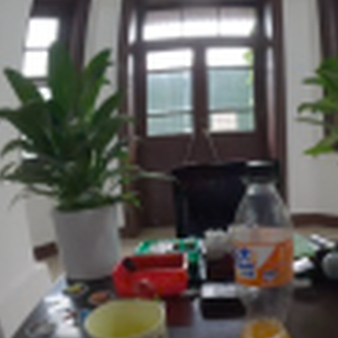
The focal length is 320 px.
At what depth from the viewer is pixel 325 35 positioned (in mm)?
3105

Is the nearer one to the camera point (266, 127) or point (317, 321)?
point (317, 321)

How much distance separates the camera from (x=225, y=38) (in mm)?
3689

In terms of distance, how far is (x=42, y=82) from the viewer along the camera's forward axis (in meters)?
3.526

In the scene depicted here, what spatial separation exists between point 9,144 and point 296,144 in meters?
3.132

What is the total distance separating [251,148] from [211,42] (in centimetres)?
141.8

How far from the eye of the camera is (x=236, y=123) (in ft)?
12.275

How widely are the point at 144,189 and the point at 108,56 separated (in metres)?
3.329

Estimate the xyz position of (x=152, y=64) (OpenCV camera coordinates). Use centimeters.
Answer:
(-26.2, -128.9, 383.5)

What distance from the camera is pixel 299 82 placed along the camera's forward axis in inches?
128.32

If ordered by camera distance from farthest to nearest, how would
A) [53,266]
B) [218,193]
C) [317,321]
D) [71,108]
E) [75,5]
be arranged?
[75,5]
[53,266]
[218,193]
[71,108]
[317,321]

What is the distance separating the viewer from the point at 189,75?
3.787 metres

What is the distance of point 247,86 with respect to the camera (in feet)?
12.159

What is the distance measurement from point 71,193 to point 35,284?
1095 millimetres

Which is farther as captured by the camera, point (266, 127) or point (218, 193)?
point (266, 127)

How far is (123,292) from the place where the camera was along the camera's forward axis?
22.63 inches

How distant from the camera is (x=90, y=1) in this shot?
3.524 meters

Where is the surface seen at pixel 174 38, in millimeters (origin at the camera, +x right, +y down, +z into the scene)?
(-21, -1617, 3767)

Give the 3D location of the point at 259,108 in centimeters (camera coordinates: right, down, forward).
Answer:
(102.9, -74.3, 368.2)

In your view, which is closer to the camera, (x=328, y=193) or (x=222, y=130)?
(x=328, y=193)

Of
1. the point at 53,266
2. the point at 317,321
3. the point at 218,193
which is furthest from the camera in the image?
the point at 53,266

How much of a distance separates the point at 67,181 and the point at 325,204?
331.6cm

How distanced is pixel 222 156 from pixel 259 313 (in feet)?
11.624
